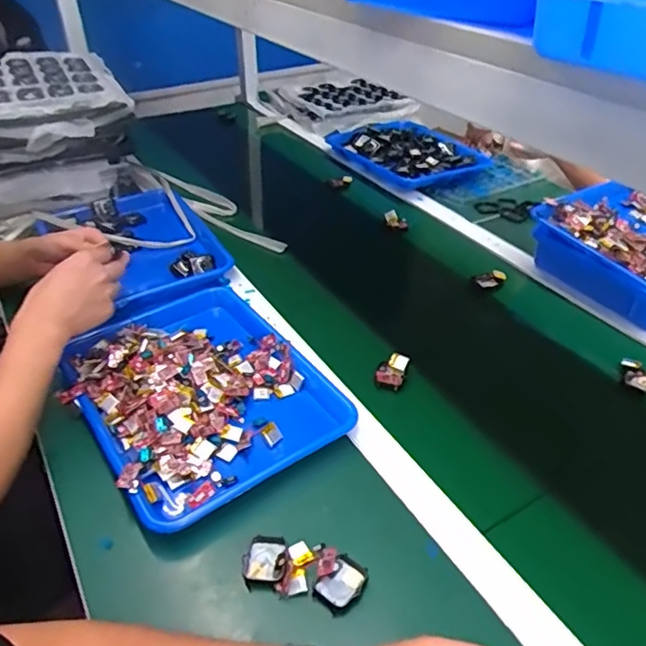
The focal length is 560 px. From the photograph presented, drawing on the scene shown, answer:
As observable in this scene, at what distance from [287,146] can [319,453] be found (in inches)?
43.42

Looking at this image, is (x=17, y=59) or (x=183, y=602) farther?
(x=17, y=59)

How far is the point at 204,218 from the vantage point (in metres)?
1.040

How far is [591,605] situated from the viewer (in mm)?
519

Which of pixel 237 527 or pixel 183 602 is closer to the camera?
pixel 183 602

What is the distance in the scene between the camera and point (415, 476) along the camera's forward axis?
2.039 ft

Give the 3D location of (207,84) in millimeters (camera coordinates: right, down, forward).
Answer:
(-447, -927, 2174)

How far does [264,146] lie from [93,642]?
4.393 feet

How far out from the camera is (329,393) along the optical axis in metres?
0.646

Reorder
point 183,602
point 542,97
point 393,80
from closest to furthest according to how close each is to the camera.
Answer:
point 542,97 < point 393,80 < point 183,602

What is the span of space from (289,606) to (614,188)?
2.746 feet

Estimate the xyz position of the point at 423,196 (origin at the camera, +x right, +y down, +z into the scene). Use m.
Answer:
(0.197, -0.247, 1.092)

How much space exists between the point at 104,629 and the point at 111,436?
23.8 cm

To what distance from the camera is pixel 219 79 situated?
2.145 meters

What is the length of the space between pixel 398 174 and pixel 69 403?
77.7 cm

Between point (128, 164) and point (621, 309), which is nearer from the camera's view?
point (621, 309)

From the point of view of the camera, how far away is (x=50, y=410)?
2.035 feet

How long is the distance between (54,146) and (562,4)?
0.893 meters

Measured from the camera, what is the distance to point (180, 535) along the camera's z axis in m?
0.543

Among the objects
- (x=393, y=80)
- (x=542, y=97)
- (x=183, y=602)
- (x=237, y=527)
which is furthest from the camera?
(x=237, y=527)

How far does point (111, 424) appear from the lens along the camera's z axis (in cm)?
62.0

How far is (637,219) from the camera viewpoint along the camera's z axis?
89.7 centimetres

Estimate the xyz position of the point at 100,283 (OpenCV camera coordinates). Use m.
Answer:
(-0.254, -0.045, 0.639)
